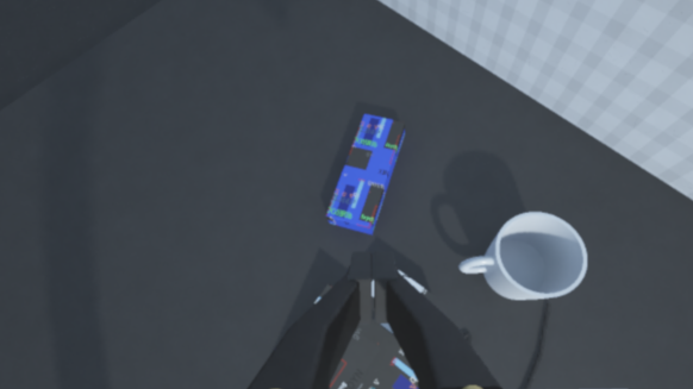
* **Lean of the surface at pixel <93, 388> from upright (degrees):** 90
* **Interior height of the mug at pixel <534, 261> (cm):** 8.1
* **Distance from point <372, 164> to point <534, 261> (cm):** 25.9
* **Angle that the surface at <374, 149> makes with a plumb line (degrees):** 90
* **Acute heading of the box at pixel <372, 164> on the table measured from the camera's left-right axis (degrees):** 71
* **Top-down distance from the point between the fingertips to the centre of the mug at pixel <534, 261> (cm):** 17.5
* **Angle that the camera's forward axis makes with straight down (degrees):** 26
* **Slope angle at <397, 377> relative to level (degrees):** 13
